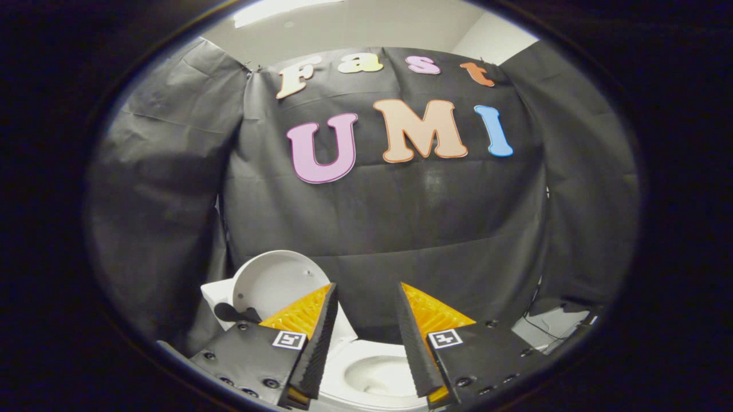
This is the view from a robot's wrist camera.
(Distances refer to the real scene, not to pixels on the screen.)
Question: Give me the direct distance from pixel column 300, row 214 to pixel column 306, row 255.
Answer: 18.2 centimeters

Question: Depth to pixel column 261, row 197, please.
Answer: 66.8 centimeters

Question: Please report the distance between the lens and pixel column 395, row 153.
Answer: 62.5 centimeters

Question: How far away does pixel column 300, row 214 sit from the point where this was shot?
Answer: 67.0 centimeters

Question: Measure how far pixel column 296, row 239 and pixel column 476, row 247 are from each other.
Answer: 70.2 centimeters

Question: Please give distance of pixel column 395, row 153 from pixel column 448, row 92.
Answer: 43.6 centimeters

